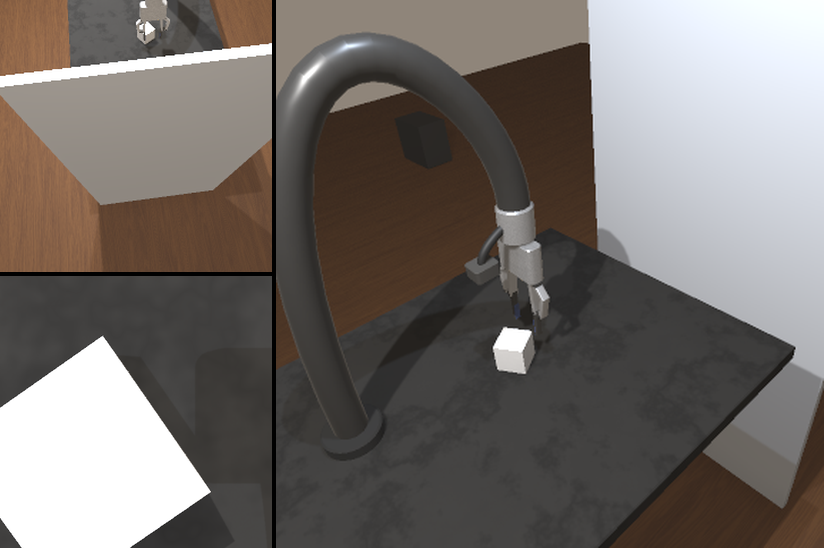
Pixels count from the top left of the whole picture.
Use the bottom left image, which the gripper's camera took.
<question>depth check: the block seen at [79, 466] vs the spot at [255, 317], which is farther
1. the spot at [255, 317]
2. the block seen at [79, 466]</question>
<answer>1</answer>
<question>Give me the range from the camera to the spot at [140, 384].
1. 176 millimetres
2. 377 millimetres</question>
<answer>1</answer>
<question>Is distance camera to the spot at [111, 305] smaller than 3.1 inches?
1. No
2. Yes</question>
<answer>1</answer>
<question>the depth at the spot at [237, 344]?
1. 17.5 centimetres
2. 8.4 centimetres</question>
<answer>1</answer>
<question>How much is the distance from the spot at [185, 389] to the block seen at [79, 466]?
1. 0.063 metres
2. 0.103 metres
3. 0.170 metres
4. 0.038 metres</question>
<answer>1</answer>
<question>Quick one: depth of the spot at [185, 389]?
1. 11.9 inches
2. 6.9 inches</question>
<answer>2</answer>
